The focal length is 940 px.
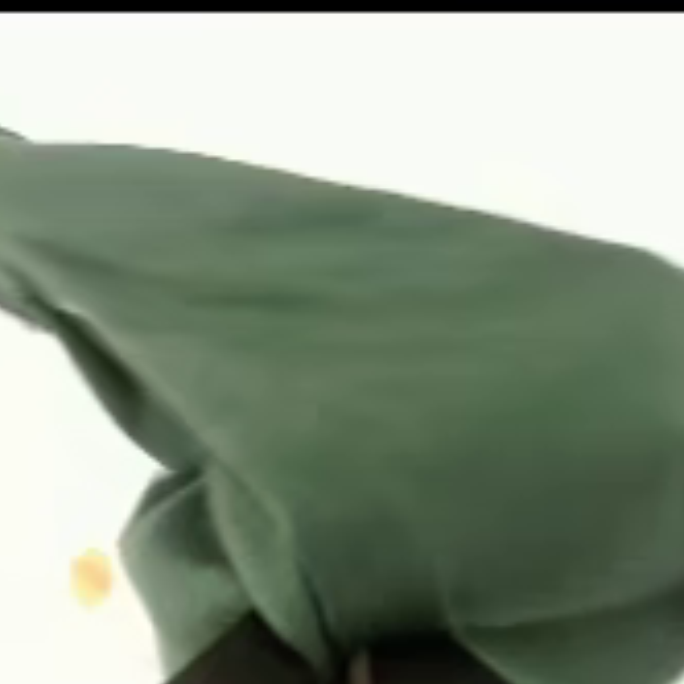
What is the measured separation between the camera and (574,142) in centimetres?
43.2

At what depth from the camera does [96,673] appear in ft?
1.789

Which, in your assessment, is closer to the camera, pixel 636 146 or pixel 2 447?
pixel 636 146

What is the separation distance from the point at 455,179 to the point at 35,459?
32.9cm

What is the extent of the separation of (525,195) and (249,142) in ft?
0.582

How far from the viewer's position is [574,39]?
0.436 meters

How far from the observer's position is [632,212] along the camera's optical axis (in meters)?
0.413

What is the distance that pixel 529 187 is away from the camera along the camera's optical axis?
443 millimetres

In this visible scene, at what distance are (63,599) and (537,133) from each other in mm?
386

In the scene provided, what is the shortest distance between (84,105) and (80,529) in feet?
0.912

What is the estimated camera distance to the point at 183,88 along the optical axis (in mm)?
581

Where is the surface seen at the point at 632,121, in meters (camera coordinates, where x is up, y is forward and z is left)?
(0.094, 0.417, -0.125)

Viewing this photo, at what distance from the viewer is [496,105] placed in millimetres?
456

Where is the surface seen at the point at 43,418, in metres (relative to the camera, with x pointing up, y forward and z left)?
(-0.049, 0.608, 0.194)

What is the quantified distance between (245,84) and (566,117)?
7.85 inches

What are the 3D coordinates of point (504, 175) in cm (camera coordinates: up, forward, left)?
(7.8, 45.1, -7.6)

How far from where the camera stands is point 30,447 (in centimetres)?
60.9

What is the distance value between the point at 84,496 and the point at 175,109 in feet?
0.798

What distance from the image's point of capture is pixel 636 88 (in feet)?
1.370

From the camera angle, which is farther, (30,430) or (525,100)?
(30,430)

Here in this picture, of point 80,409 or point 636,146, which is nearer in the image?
point 636,146
